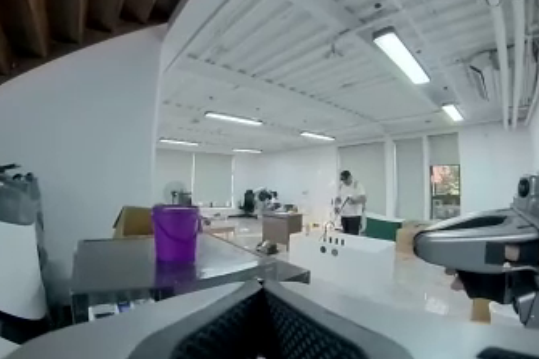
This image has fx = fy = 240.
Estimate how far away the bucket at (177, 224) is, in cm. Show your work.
True size ≈ 14.2 cm
Edges: (155, 234), (198, 234)
Size in pixels = 198 − 155 = 43 px
Distance from the camera = focal length × true size / size in pixels = 240 × 14.2 / 43 = 79.3 cm
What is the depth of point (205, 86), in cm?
365.5
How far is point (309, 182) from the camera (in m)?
5.594
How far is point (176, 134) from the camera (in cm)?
556.8
